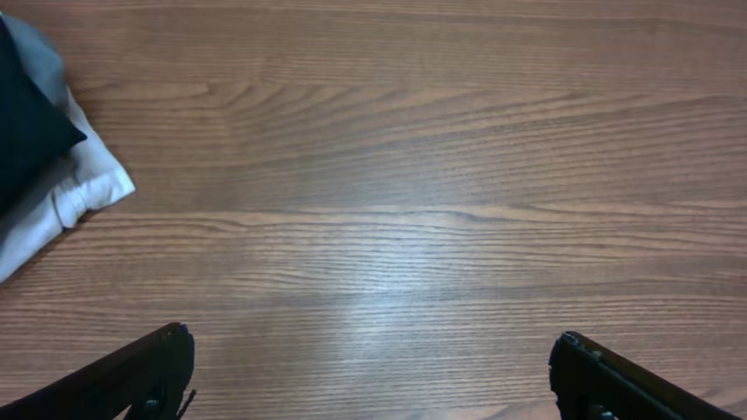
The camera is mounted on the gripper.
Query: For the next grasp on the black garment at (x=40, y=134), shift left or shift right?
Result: Left
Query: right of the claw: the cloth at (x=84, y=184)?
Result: Nope
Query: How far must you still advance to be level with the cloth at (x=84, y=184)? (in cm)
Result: Around 19 centimeters
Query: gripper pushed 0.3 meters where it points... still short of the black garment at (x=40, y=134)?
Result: Nope
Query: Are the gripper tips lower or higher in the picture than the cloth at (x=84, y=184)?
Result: Lower
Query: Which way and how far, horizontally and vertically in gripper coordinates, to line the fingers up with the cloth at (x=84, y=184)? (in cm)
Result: Left 21 centimeters, down 3 centimeters
